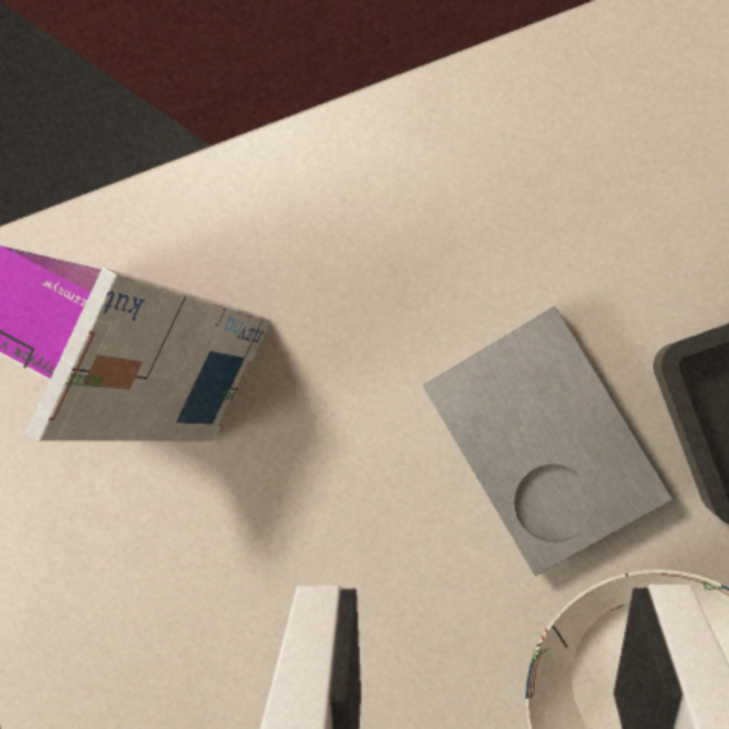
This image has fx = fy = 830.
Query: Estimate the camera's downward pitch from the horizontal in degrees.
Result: 78
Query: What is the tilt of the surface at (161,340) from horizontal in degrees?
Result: 80
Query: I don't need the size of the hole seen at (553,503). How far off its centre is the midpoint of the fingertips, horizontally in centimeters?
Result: 3
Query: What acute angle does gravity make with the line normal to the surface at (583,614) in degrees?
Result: 55
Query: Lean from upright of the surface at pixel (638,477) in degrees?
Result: 90
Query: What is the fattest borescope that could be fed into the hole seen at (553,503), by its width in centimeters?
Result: 4
